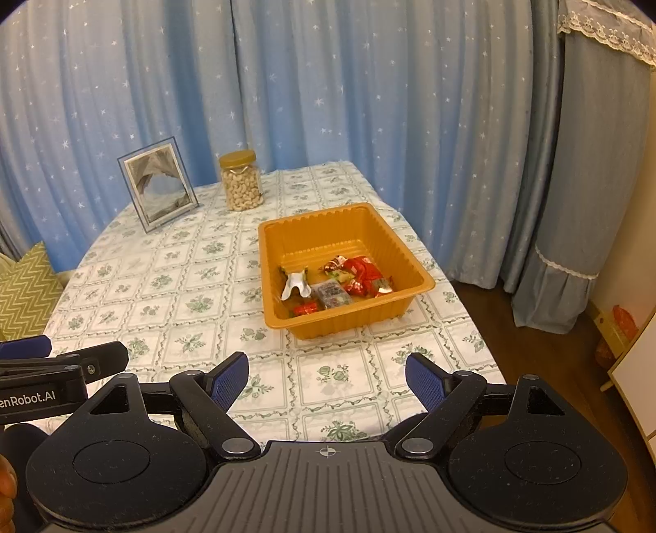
Teleop here, how wide is the orange plastic tray so I can set the jaws? Measure in meters. Leave out the unit. Answer: 0.210
